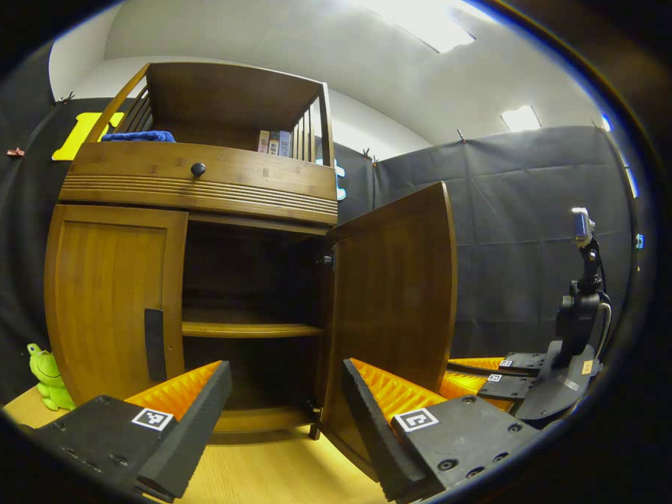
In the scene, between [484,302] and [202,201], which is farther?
[484,302]

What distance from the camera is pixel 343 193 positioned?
1.285 meters

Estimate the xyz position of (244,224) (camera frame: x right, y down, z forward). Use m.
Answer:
(-0.159, -0.056, 0.393)

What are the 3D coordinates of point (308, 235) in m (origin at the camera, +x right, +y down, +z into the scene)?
(-0.055, -0.038, 0.477)

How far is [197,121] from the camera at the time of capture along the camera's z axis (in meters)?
0.677

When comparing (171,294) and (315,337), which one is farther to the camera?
(315,337)

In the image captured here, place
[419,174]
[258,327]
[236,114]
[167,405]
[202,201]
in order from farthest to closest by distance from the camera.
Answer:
[419,174] → [236,114] → [258,327] → [202,201] → [167,405]

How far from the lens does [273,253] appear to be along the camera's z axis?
2.489 feet

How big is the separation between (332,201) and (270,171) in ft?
0.472

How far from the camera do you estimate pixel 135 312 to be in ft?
0.888

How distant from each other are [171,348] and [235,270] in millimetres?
427

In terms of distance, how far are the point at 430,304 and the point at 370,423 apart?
208 millimetres

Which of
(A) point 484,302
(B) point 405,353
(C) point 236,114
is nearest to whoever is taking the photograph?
(B) point 405,353

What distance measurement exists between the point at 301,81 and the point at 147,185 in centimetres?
60.7

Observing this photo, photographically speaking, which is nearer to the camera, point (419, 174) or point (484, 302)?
point (484, 302)

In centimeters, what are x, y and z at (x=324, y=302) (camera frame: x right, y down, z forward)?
(-2.0, 11.4, 46.6)

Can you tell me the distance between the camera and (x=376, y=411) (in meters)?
0.083

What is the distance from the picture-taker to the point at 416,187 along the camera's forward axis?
126.1 cm

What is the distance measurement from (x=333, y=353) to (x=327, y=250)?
0.769ft

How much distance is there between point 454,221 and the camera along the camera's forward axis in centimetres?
112.0

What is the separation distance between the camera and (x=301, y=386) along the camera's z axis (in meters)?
0.549

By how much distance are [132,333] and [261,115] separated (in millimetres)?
879

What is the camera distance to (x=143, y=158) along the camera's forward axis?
29.2 centimetres
